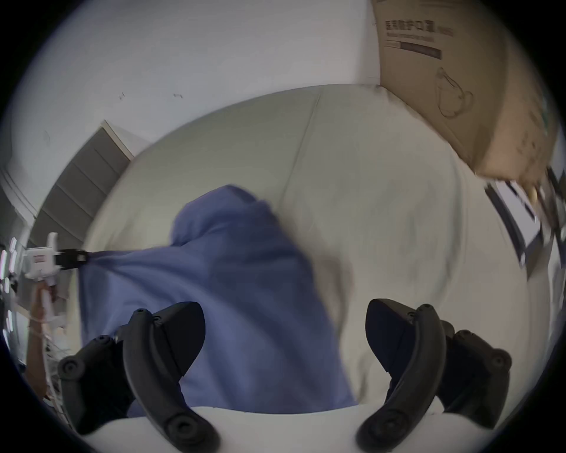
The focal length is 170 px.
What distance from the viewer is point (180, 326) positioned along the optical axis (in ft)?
0.224

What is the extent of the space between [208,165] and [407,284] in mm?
408

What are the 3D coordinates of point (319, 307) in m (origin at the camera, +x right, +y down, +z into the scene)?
(0.035, 0.078, 0.149)

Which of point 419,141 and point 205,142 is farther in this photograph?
point 205,142

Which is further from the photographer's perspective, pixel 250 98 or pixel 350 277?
pixel 250 98

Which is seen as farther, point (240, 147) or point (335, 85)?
point (335, 85)

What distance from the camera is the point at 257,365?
0.124m

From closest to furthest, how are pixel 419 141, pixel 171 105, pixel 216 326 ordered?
pixel 216 326, pixel 419 141, pixel 171 105

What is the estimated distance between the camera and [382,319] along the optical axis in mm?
78

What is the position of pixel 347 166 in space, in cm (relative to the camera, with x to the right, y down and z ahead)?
(9.9, -9.3, 23.7)

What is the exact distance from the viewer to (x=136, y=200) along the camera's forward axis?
0.373 meters

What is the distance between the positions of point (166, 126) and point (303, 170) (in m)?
0.937

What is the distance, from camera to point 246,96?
601 mm

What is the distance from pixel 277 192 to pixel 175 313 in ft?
0.667

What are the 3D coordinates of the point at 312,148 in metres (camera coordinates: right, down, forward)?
(0.053, -0.141, 0.279)

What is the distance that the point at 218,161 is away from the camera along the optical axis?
331 millimetres

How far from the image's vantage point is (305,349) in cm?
12.7

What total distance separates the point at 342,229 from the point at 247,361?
0.578ft

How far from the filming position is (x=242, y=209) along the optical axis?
0.726 ft

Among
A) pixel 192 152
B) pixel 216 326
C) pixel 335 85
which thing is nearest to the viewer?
pixel 216 326

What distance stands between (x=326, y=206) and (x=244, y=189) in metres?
0.127

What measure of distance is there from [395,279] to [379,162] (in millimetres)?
183

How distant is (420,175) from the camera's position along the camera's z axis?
199 mm
